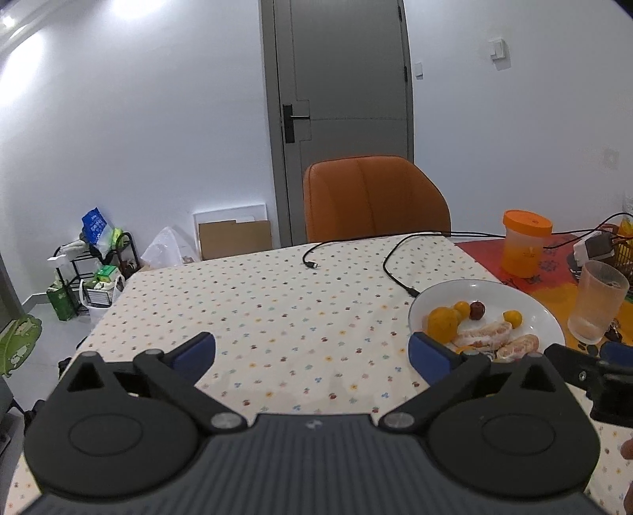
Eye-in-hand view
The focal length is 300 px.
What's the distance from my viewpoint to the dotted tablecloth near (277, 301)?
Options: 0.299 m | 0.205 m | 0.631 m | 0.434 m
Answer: 0.434 m
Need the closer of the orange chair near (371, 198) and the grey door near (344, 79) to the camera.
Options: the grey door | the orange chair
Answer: the orange chair
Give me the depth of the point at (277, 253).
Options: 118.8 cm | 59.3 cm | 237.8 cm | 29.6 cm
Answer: 59.3 cm
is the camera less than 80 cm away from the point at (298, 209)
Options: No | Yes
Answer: No
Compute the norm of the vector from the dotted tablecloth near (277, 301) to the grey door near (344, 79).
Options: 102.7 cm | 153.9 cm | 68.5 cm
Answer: 153.9 cm
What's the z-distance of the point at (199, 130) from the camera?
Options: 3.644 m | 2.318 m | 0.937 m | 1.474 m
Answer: 1.474 m
